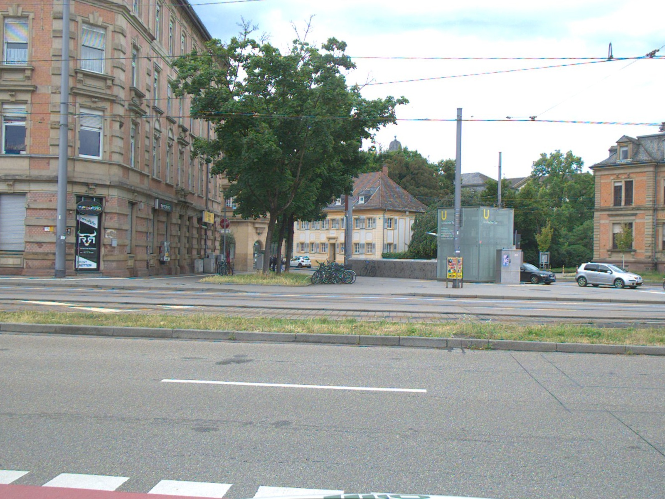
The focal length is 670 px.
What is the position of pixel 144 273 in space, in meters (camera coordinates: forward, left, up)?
(33.67, 9.41, -1.16)

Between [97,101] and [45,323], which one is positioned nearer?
[45,323]

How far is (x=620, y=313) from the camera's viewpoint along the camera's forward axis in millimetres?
17439

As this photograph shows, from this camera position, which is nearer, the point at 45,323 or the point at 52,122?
the point at 45,323

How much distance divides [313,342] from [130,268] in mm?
23973

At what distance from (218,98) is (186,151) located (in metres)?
14.7

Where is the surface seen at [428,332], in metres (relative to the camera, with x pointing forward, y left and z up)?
(10.76, -1.55, -1.27)

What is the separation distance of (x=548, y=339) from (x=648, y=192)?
6324 cm

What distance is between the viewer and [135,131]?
108ft

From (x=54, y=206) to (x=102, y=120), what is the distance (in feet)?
13.8

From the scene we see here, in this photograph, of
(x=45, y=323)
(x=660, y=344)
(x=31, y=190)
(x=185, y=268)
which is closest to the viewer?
(x=660, y=344)

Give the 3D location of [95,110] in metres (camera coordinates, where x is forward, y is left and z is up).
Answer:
(29.49, 10.37, 5.78)

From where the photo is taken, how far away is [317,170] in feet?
114

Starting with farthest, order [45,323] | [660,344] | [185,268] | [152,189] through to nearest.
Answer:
[185,268] > [152,189] > [45,323] > [660,344]

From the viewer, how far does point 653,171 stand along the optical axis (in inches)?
2616

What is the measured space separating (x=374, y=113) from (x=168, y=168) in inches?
574

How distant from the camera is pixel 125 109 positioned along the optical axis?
30904 millimetres

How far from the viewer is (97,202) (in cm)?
3092

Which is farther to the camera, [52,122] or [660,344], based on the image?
[52,122]

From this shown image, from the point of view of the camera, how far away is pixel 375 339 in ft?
33.7

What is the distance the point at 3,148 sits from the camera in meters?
28.3

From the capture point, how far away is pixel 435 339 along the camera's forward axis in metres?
10.2

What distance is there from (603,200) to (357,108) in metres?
47.9
